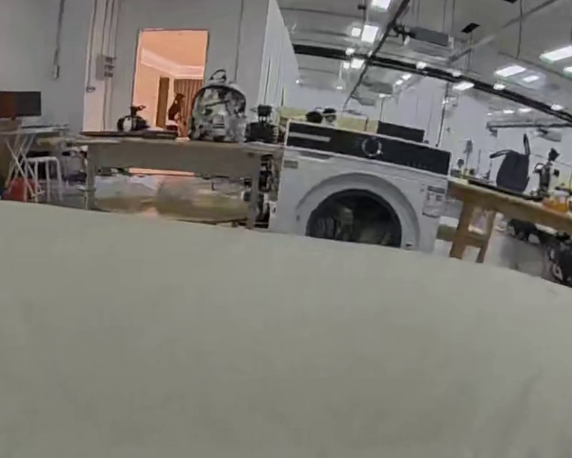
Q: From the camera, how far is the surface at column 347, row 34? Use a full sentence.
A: Relative to the camera, the surface at column 347, row 34 sits at a depth of 27.2 feet.
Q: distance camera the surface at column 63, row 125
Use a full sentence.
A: In camera coordinates, the surface at column 63, row 125 has a depth of 18.2 feet.
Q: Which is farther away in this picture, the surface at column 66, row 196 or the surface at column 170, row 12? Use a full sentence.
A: Comparing the surface at column 170, row 12 and the surface at column 66, row 196, the more distant object is the surface at column 170, row 12.
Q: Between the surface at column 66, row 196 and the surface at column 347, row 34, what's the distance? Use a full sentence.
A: The real-world distance between the surface at column 66, row 196 and the surface at column 347, row 34 is approximately 21.5 feet.
